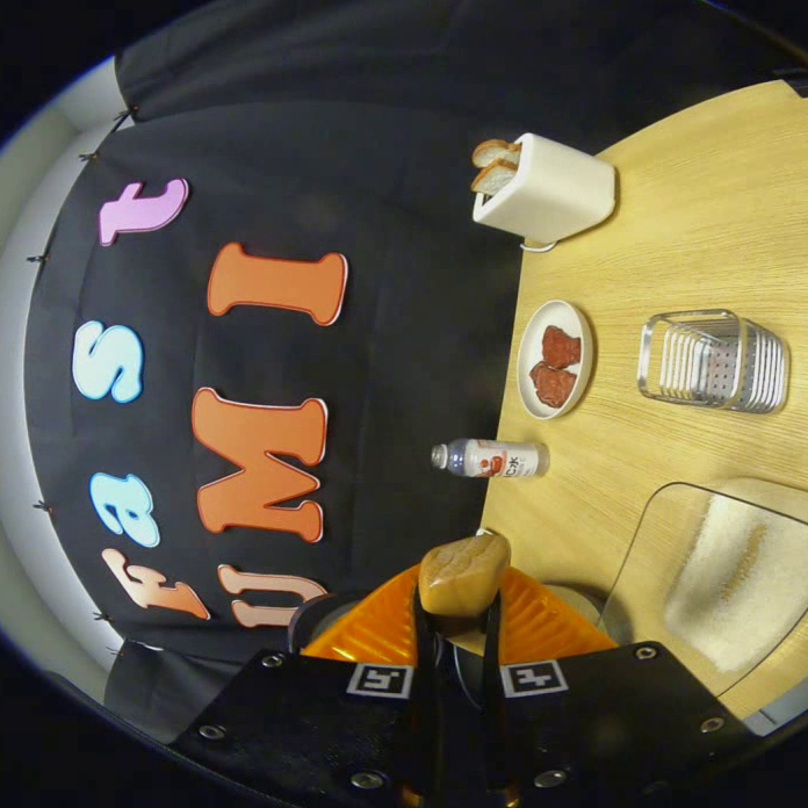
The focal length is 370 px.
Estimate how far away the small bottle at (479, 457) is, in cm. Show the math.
Real size ~ 18.7 cm
Opposite edges: (431, 457), (547, 457)
Size in the image = 547 - 431 = 116 px
Distance from the camera = focal length * real size / size in the image = 370 * 18.7 / 116 = 59.6 cm
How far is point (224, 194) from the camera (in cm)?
57.2
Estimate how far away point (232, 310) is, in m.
0.635
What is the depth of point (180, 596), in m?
0.663
